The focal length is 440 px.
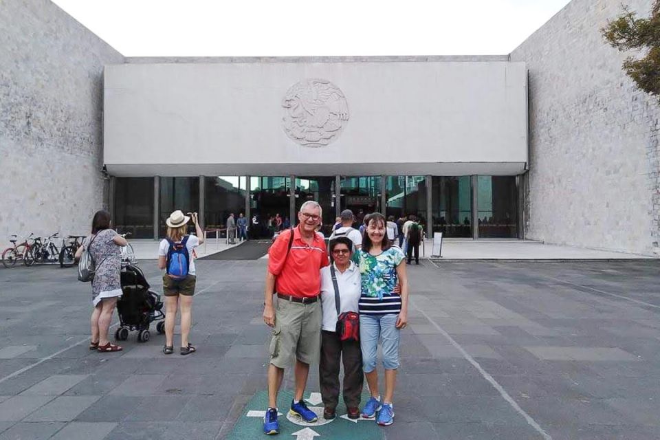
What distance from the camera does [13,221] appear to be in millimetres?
17797

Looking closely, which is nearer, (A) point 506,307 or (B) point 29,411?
(B) point 29,411

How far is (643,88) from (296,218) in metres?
19.5

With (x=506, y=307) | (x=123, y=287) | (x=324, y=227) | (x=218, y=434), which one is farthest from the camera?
(x=324, y=227)

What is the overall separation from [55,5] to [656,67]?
78.4 feet

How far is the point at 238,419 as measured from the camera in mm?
3443

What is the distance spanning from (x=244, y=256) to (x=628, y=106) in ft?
52.3

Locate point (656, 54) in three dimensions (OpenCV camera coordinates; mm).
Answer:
(7735, -3921, 10516)

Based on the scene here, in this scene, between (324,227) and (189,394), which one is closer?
(189,394)

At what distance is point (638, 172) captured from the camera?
16.7 meters

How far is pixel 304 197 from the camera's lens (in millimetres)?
27516

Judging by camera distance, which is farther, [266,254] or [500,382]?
[266,254]

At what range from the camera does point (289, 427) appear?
3.32 metres

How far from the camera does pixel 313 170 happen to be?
26.5 meters

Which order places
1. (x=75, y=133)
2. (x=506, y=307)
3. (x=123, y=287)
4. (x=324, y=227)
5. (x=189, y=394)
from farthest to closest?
1. (x=324, y=227)
2. (x=75, y=133)
3. (x=506, y=307)
4. (x=123, y=287)
5. (x=189, y=394)

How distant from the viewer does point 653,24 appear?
10.7 metres

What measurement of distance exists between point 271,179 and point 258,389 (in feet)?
78.9

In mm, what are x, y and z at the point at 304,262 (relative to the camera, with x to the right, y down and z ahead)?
(-190, 326, 3361)

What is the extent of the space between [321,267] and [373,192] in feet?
78.9

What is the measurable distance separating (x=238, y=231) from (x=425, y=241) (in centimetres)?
1105

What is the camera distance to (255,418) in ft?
11.3

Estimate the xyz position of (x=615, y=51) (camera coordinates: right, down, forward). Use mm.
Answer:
(11333, -6696, 17594)

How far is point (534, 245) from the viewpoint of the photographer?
72.9 ft
